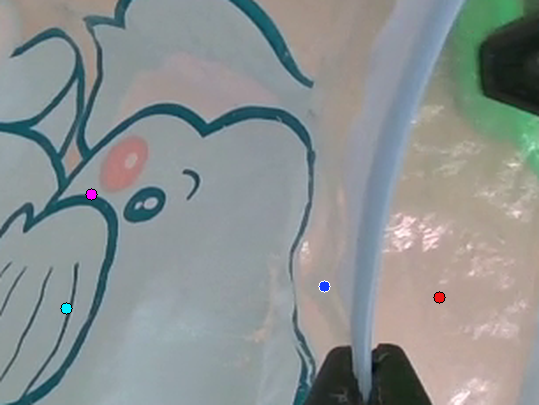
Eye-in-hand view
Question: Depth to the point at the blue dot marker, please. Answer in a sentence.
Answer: The distance between the camera and the point at the blue dot marker comes out to 35 centimeters.

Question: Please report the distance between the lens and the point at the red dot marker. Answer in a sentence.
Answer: The distance from the camera to the point at the red dot marker is 37 centimeters.

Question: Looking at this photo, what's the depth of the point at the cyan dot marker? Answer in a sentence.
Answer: In this image, the depth of the point at the cyan dot marker is roughly 31 centimeters.

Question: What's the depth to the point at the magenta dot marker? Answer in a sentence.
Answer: The distance from the camera to the point at the magenta dot marker is 32 centimeters.

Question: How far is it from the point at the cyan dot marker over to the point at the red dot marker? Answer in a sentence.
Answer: A straight line from the point at the cyan dot marker to the point at the red dot marker would be 19 centimeters long.

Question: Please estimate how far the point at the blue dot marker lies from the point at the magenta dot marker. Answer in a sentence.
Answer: The vector from the point at the blue dot marker to the point at the magenta dot marker has a length of 12 centimeters.

